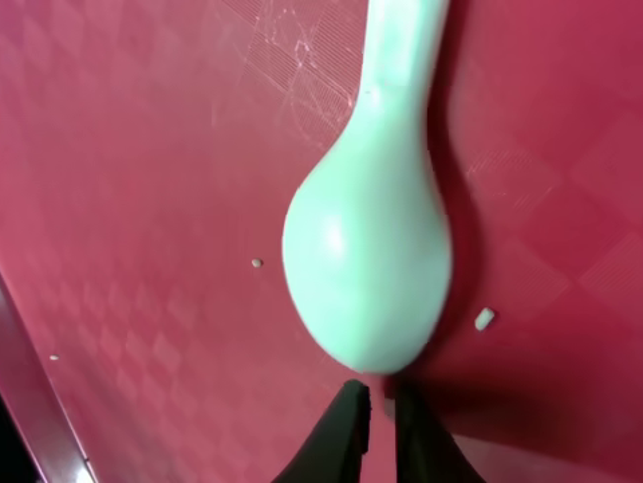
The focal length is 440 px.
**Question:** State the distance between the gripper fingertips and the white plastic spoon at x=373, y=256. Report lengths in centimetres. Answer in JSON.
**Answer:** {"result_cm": 4.0}

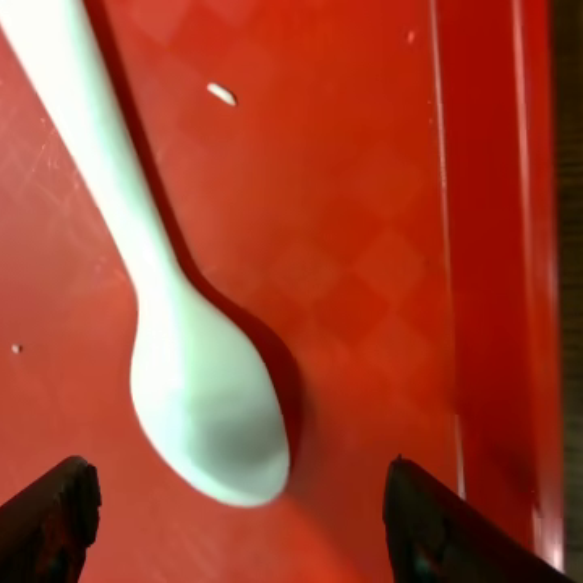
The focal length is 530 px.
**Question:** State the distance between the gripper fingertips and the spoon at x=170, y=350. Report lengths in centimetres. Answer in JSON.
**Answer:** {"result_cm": 3.6}

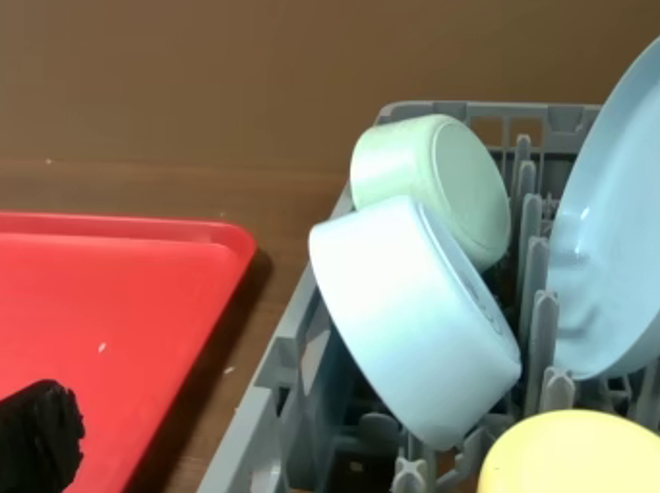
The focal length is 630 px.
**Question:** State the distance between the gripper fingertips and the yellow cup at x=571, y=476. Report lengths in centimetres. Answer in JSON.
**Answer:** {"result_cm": 9.0}

